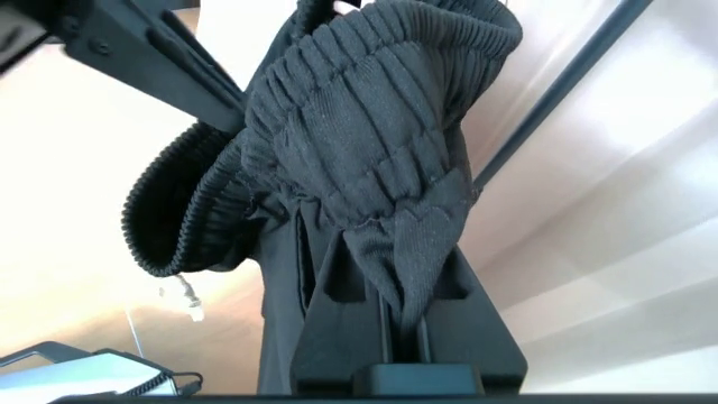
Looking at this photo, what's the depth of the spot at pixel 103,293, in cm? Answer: 106.2
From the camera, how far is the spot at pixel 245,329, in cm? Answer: 114.2
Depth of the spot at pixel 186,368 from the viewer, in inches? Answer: 40.4
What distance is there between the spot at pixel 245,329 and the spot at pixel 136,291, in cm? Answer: 34.6
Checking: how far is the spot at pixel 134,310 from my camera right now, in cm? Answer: 105.9
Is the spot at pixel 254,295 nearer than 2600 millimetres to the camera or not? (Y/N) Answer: Y
